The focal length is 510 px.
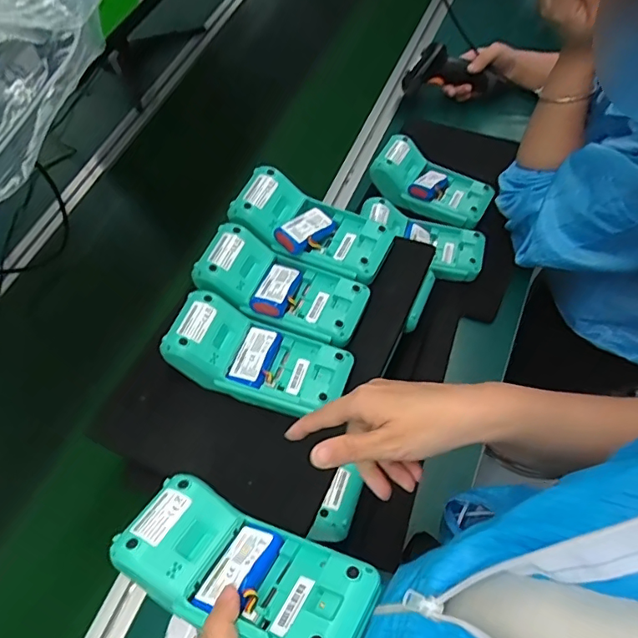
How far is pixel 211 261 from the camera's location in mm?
526

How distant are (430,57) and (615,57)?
30.9 cm

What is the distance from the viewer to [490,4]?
3.814 feet

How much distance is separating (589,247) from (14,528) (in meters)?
0.93

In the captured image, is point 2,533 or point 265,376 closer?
point 265,376

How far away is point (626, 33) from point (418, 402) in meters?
0.51

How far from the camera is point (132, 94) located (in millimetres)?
1071

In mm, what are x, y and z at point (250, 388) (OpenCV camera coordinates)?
(-66, 68, 485)

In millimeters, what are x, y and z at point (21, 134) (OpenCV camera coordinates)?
(-151, -92, 273)

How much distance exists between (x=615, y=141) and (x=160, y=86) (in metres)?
0.88

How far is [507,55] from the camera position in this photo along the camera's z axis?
0.85m

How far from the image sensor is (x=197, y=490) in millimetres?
361

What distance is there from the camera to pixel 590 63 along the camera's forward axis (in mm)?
619

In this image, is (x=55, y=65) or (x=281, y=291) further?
(x=281, y=291)

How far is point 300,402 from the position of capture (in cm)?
47.5

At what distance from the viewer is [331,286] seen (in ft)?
1.82

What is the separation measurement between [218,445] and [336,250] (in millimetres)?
248

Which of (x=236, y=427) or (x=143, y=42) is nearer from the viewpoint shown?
(x=236, y=427)

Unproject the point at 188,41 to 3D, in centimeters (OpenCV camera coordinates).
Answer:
(-27.0, -56.7, 112.9)

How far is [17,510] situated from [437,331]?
0.72m

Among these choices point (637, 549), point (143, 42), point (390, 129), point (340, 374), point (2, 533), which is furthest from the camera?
point (143, 42)

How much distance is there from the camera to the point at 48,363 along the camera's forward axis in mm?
825

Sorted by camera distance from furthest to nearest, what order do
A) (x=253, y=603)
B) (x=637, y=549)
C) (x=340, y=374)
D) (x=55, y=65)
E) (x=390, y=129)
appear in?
(x=390, y=129)
(x=340, y=374)
(x=253, y=603)
(x=55, y=65)
(x=637, y=549)
